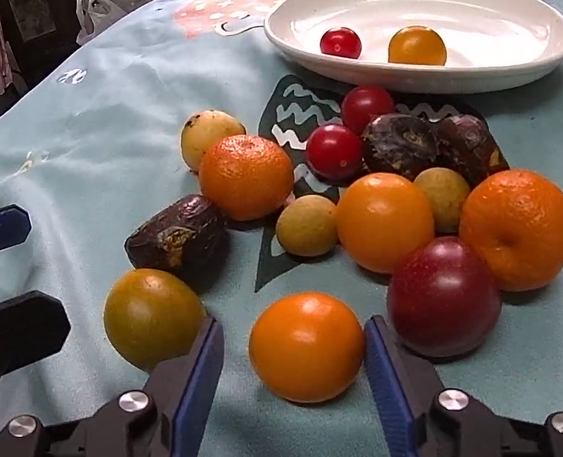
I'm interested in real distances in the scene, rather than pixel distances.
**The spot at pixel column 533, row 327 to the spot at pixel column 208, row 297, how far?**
about 13 centimetres

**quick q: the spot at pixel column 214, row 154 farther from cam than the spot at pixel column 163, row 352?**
yes

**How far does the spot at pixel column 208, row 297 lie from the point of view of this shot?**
about 16 centimetres

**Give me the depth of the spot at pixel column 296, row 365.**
about 11 centimetres

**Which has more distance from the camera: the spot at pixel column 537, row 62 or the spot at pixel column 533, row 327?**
the spot at pixel column 537, row 62

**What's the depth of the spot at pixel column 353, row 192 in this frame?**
about 14 centimetres

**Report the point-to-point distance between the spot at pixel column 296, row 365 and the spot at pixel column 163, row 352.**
about 5 centimetres

